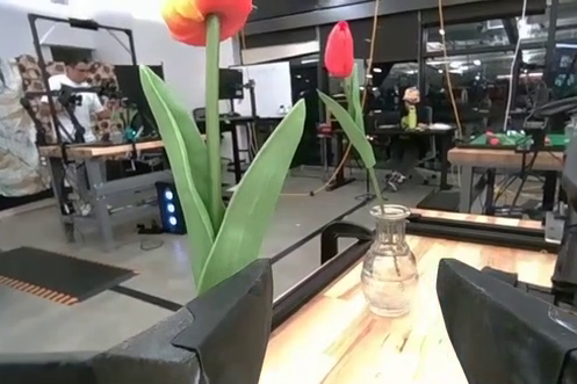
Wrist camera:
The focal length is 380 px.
Would it be incorrect to say the broad green leaf at (236,251) sits farther from the lens than the long leaf at (356,138)?
yes
If the image is covered over from the top downward, is the broad green leaf at (236,251) hidden before the thin green stem at (213,21)?
no
Would cropping away the right half of the photo leave the flower at (189,23) in it?
yes
If this photo were printed on clear film and viewed from the front, would the long leaf at (356,138) be on the left or right of the flower at (189,23)?
right
If a robot asked for the leftmost of the long leaf at (356,138) and the broad green leaf at (236,251) picked the long leaf at (356,138), did it make a mistake?
yes
